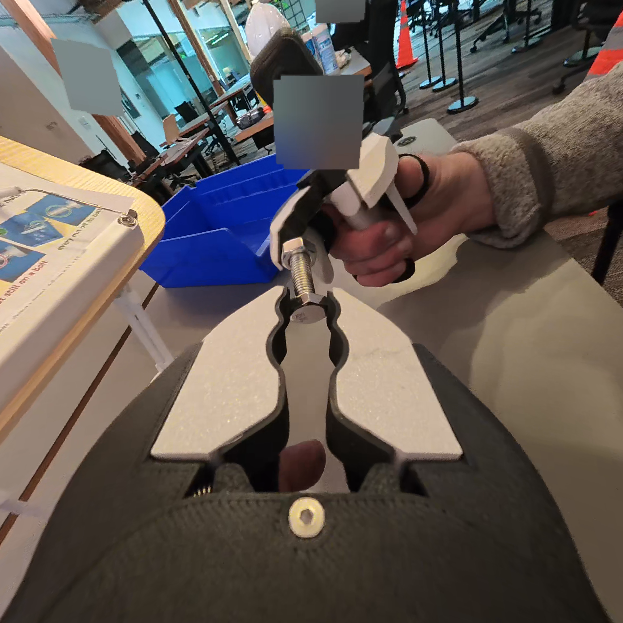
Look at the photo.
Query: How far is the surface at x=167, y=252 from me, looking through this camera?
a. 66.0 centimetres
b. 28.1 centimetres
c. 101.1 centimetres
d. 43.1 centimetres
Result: d.
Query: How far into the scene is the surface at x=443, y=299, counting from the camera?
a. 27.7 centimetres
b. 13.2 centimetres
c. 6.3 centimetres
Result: a.
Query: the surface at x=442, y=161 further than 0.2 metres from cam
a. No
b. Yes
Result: b.
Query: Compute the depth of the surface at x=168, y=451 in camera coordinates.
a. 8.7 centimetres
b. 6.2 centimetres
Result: b.
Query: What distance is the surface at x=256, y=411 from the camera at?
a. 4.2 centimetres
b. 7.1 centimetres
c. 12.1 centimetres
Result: b.
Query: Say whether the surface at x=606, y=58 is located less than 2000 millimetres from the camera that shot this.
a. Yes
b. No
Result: a.
